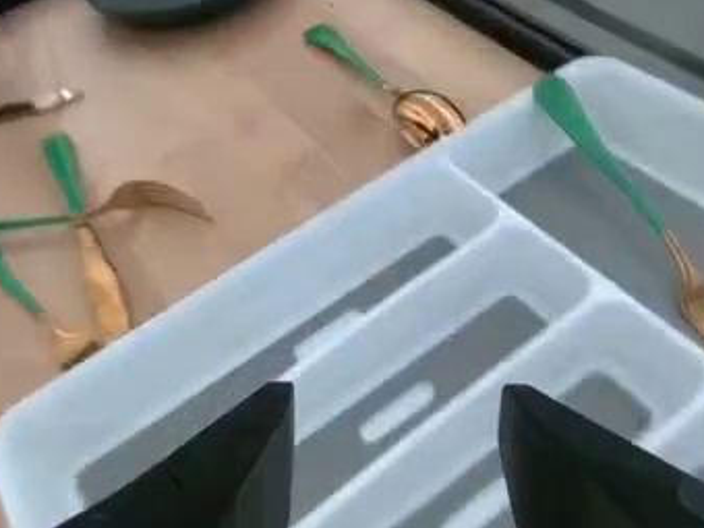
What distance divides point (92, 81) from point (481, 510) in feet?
1.494

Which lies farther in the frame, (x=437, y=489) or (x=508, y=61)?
(x=508, y=61)

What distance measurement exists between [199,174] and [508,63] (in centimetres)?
23.1

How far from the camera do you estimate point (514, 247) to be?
336 mm

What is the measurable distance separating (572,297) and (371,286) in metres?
0.106

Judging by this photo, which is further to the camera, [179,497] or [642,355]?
[642,355]

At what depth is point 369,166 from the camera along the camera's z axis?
0.438 metres

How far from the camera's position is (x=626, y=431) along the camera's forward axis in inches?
11.75

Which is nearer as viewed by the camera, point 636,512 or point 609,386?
point 636,512

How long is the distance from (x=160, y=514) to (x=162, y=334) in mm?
267

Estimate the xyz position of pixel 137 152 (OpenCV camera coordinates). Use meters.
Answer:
(-0.154, -0.080, 0.481)

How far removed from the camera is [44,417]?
0.979 ft

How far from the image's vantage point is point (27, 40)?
60.7cm

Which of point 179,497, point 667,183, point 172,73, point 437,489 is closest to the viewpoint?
point 179,497

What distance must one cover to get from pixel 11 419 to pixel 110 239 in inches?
6.34

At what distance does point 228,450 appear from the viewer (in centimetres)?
7.6

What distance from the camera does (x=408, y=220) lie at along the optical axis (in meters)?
0.374

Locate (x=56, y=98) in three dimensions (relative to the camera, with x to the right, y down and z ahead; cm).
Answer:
(-23.8, -13.3, 53.8)

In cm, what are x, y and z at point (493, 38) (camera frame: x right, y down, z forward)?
(10.5, -16.6, 50.5)

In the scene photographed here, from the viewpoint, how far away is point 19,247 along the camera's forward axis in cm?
43.4

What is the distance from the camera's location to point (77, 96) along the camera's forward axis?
538 millimetres

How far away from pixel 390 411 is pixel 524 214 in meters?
0.145

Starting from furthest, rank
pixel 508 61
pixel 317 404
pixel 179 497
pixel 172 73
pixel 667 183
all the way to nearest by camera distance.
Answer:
1. pixel 172 73
2. pixel 508 61
3. pixel 667 183
4. pixel 317 404
5. pixel 179 497
